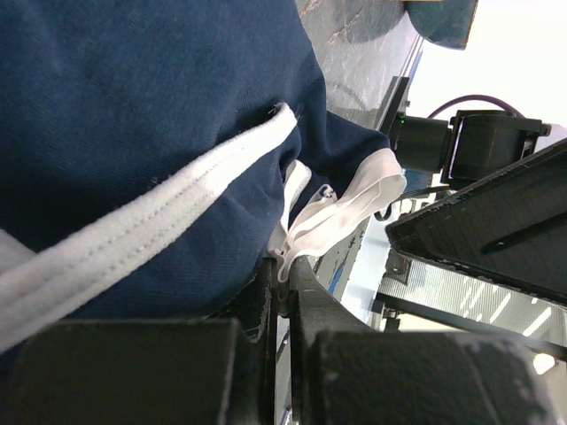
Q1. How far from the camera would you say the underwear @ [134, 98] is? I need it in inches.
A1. approx. 2.7 inches

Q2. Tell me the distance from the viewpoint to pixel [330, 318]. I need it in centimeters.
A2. approx. 7.8 centimeters

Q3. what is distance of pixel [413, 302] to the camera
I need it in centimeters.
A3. approx. 388.8 centimeters

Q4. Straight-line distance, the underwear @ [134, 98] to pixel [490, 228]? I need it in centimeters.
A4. approx. 12.3 centimeters

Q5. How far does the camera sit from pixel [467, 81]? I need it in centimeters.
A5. approx. 64.4 centimeters

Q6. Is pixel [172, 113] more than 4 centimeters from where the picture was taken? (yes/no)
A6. yes

